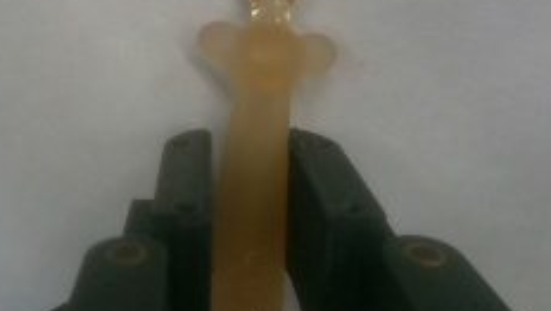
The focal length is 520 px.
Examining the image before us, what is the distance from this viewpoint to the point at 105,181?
10.8 cm

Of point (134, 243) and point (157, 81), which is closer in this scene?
point (134, 243)

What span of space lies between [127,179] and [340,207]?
54mm

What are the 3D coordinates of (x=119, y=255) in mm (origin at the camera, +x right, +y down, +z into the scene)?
(-20, 13, 65)

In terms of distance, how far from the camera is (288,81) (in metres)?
0.089

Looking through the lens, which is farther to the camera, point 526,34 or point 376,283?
point 526,34

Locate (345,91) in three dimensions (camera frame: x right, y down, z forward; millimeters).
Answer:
(15, -14, 114)

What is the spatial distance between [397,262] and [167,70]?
6.3 centimetres

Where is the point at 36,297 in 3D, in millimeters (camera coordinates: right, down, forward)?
(-52, 31, 107)

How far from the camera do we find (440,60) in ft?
0.381

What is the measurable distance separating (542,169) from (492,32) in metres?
0.032

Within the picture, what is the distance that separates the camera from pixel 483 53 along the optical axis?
0.117 metres

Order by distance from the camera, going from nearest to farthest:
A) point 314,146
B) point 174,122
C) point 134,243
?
point 134,243 < point 314,146 < point 174,122

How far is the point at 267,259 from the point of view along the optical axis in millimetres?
86

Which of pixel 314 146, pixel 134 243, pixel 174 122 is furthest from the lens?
pixel 174 122

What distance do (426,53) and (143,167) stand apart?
65 millimetres

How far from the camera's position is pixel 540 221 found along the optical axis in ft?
0.398

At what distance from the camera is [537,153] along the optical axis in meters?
0.120

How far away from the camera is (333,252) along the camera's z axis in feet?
0.235

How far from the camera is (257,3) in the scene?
9.2cm

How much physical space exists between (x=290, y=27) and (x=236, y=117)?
0.070 ft

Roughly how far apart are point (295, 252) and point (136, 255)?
0.090ft

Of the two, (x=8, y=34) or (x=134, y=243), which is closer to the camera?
(x=134, y=243)
